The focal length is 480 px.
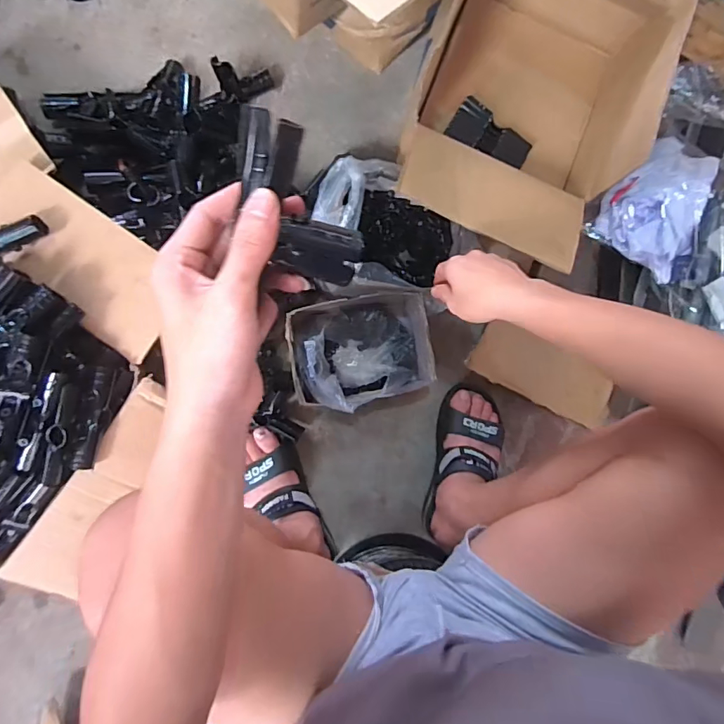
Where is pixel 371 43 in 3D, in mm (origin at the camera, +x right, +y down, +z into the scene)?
(14, -490, 728)

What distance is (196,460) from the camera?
271 mm

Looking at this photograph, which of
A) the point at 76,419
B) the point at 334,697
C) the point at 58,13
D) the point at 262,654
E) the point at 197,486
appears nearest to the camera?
the point at 197,486

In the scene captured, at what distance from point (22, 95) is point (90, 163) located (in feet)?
0.517

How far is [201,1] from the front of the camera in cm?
77.5

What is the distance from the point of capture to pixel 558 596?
49.4 centimetres

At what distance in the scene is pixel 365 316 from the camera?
75.6cm

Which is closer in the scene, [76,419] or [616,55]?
[76,419]

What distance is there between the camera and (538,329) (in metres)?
0.460

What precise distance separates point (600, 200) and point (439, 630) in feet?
2.208

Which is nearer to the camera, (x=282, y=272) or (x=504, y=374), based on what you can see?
(x=282, y=272)

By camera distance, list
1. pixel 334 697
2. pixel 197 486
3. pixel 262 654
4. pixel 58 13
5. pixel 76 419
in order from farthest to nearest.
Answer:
pixel 58 13, pixel 76 419, pixel 262 654, pixel 334 697, pixel 197 486

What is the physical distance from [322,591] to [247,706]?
0.409 ft

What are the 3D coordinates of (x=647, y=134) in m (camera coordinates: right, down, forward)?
(0.346, -0.277, 0.580)

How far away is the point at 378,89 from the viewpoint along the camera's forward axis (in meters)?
0.817

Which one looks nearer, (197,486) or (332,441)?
(197,486)

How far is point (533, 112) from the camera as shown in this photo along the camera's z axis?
2.438 feet

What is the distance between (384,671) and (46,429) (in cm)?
45.4

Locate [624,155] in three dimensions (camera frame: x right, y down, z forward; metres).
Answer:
(0.343, -0.270, 0.624)

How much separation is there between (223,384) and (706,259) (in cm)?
75.3

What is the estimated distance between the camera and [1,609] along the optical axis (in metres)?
0.719

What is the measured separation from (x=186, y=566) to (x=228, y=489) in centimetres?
4.9

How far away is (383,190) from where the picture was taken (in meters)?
0.736
